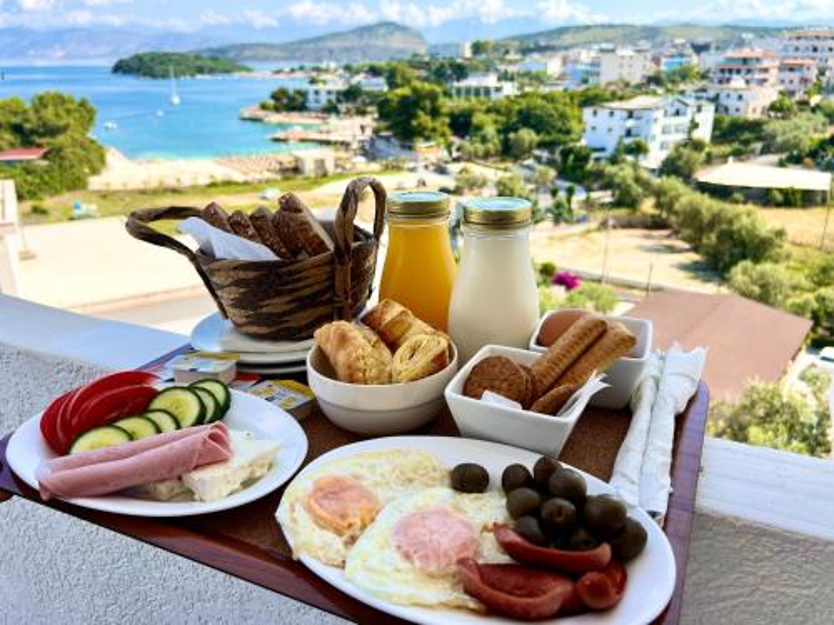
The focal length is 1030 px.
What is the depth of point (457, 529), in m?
0.679
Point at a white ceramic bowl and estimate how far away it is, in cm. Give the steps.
Position in the image: (377, 399)
Opposite edges: (312, 390), (442, 405)
Span in the image = sqrt((442 - 312)**2 + (405 - 390)**2) = 131 px
Physical span ~ 10.4 cm
Distance from the camera = focal length * physical span / span in the image = 1030 * 10.4 / 131 = 81.8 cm
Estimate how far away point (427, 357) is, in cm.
83.5
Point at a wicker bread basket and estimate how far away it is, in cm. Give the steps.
Position in the image: (284, 279)
Opposite edges: (134, 235), (374, 269)
Span in the image = sqrt((374 - 134)**2 + (269 - 235)**2) = 242 px
Physical span ~ 22.0 cm
Distance from the camera = focal length * physical span / span in the image = 1030 * 22.0 / 242 = 93.6 cm
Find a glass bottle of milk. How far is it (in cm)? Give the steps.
Position in the image: (494, 277)
Opposite edges: (487, 344), (502, 197)
Span in the image = sqrt((502 - 487)**2 + (344 - 197)**2) = 148 px
Physical span ~ 12.9 cm
Distance from the camera = focal length * physical span / span in the image = 1030 * 12.9 / 148 = 89.8 cm
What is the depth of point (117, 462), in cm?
73.4
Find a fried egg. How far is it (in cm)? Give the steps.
Position in the image: (351, 499)
Opposite edges: (286, 534), (432, 455)
Span in the image = sqrt((432 - 286)**2 + (534 - 455)**2) = 166 px
Physical span ~ 11.6 cm
Distance from the camera = focal length * physical span / span in the image = 1030 * 11.6 / 166 = 72.0 cm
